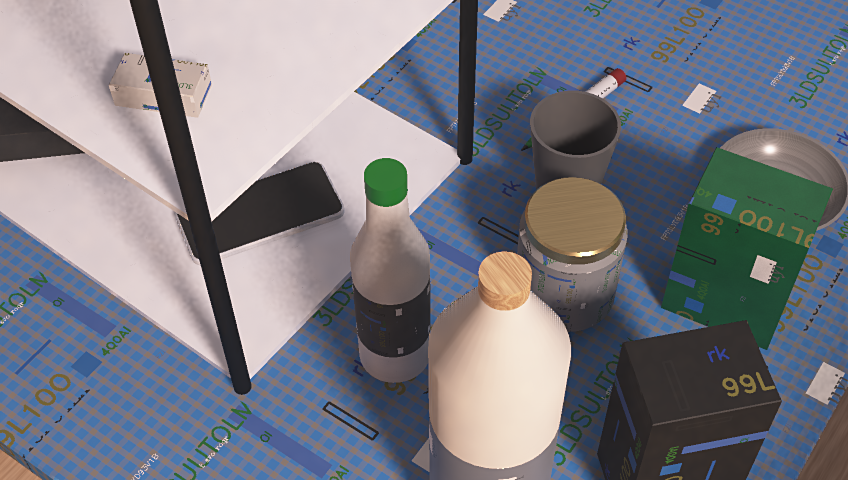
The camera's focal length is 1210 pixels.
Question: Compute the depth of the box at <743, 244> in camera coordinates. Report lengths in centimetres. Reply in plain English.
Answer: In this image, the depth of the box at <743, 244> is roughly 92.8 cm.

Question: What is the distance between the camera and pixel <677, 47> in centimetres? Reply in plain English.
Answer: Seen from the camera, pixel <677, 47> lies at a depth of 122.9 cm.

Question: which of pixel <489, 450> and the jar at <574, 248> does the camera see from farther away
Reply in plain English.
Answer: Of the pair pixel <489, 450> and the jar at <574, 248>, the one farther out is the jar at <574, 248>.

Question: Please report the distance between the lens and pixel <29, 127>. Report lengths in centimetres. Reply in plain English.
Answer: The distance between the camera and pixel <29, 127> comes out to 111.3 cm.

